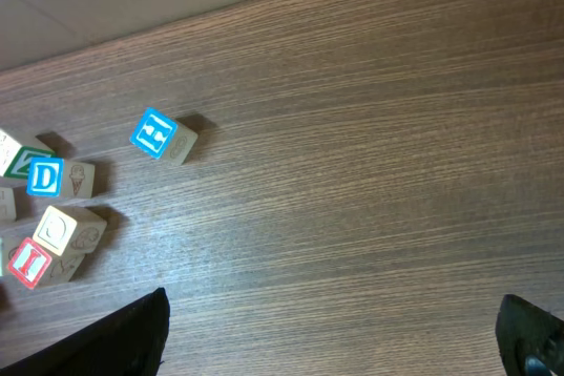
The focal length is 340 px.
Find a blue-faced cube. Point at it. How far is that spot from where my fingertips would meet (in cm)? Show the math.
Where the fingertips would meet: at (332, 311), depth: about 9.5 cm
Blue-faced cube: at (164, 139), depth: about 25.0 cm
Ahead = object depth - fingertip depth = 25.0 - 9.5 = 15.5 cm
Right of the fingertips: about -12.4 cm
Down from the fingertips: about -6.9 cm
Total distance = sqrt(ahead^2 + right^2 + down^2) = sqrt(15.5^2 + (-12.4)^2 + (-6.9)^2) = 21.0 cm
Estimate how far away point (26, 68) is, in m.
0.310
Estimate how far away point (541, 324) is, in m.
0.076
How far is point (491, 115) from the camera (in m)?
0.249
